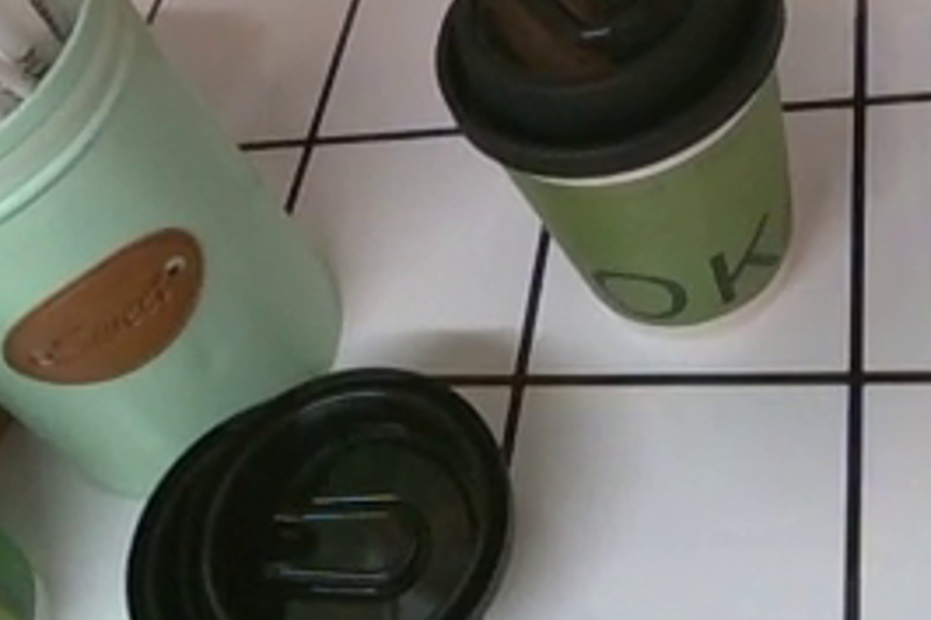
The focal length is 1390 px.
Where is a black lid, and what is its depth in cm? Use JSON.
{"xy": [614, 22], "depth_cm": 33.1}
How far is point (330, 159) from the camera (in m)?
0.51
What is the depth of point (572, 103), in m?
0.32
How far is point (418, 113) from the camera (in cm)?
50.8
